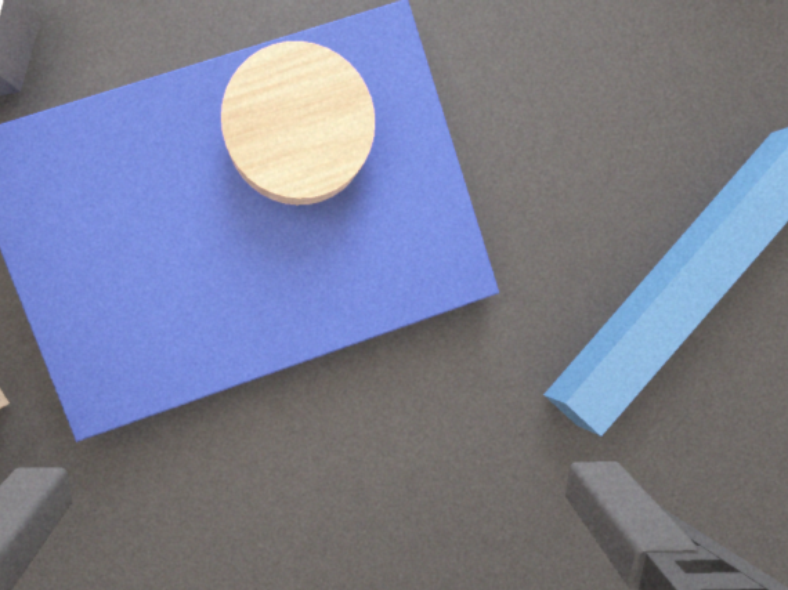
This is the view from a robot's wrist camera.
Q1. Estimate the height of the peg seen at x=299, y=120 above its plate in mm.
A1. 12 mm.

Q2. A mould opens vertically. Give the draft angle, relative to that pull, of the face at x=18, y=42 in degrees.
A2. 0 deg.

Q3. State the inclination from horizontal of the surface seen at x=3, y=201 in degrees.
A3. 0 deg.

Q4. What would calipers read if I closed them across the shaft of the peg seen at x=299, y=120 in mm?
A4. 41 mm.

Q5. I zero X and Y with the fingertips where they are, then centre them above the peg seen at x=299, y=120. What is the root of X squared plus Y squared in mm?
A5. 82 mm.

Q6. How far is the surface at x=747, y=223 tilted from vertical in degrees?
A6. 90 deg.

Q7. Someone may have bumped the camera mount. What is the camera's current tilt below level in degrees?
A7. 79 deg.

